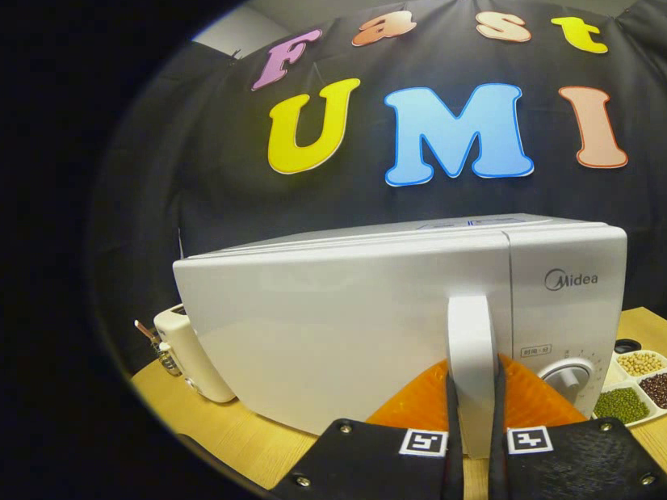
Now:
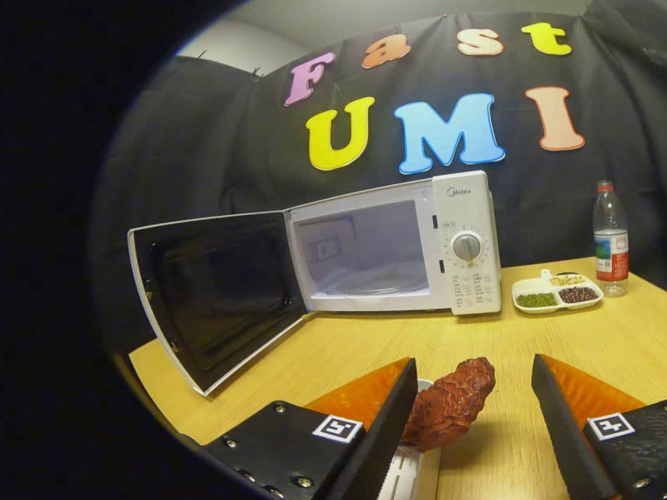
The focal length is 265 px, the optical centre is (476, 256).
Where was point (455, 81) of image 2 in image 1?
[470, 66]
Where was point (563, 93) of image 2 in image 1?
[603, 97]
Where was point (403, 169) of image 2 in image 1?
[391, 178]
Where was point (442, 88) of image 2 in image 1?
[453, 73]
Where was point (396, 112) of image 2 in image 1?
[388, 99]
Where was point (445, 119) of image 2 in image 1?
[454, 112]
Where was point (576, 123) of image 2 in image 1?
[619, 136]
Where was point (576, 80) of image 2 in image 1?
[616, 84]
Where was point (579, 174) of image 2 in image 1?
[619, 199]
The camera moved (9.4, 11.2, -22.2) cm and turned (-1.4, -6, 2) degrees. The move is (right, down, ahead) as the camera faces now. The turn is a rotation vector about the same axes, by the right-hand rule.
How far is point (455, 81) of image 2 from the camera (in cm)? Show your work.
Match in image 1: (470, 66)
Lens distortion: too large to triangulate
Depth: about 75.7 cm
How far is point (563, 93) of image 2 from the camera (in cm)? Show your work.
Match in image 1: (603, 97)
Lens distortion: too large to triangulate
Depth: about 74.3 cm
